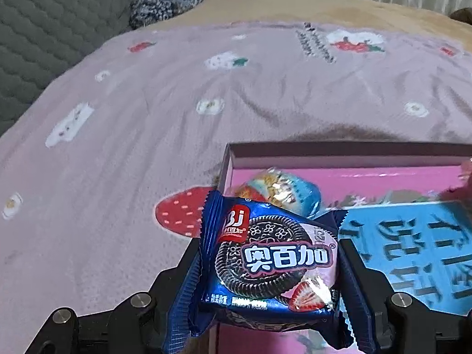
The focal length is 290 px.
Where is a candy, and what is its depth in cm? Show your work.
Location: (274, 186)
Edge pixels: (249, 180), (320, 202)
Apparent size = sqrt((320 - 249)^2 + (202 - 180)^2) = 74 px
Real size ≈ 5.2 cm
Depth = focal length * real size / apparent size = 290 * 5.2 / 74 = 20.4 cm
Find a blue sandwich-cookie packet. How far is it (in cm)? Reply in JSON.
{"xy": [267, 261], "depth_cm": 10.3}
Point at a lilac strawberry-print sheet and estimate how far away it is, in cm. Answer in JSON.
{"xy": [57, 220], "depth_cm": 20.9}
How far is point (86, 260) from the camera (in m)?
0.186
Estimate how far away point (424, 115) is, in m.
0.334
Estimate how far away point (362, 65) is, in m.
0.447
